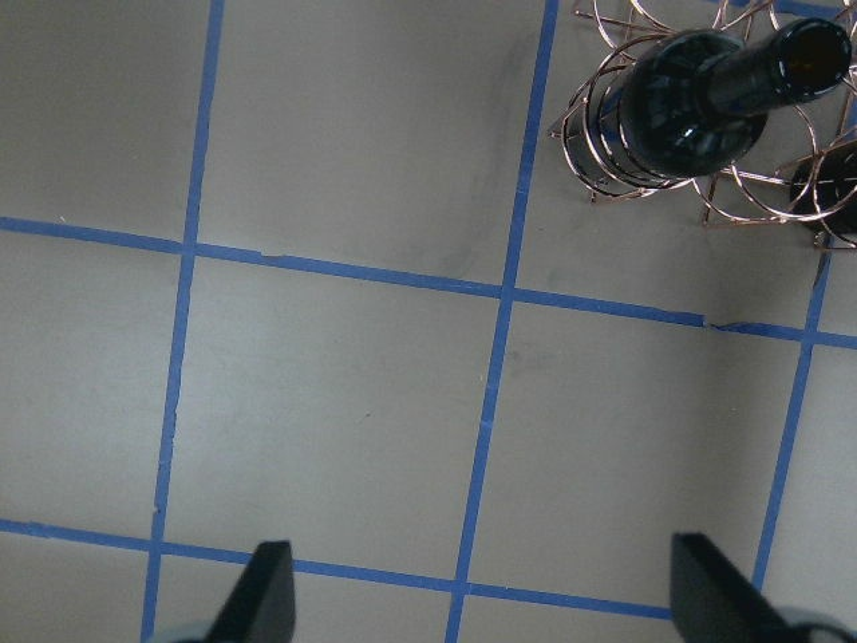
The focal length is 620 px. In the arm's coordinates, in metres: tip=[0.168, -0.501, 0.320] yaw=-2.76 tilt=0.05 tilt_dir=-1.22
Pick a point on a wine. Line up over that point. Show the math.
Wine: at (686, 110)
Going straight down, the gripper lands at: (448, 378)
Offset right in the image ~ 0.110 m
Offset up in the image ~ 0.150 m
Image right, in the arm's axes = (cos(yaw), sin(yaw)) = (cos(-2.76), sin(-2.76)) = (-0.928, -0.372)
Image up, in the arm's axes = (-sin(yaw), cos(yaw)) = (0.372, -0.928)
Move = offset right * image right + offset up * image up = 0.110 * (-0.928, -0.372) + 0.150 * (0.372, -0.928) = (-0.046, -0.180) m
New position = tip + move = (0.168, -0.501) + (-0.046, -0.180) = (0.122, -0.681) m
Length of the move = sqrt((-0.046)**2 + (-0.180)**2) = 0.186 m
Lined up to begin with (within 0.02 m)? 0.186 >= 0.02, so no
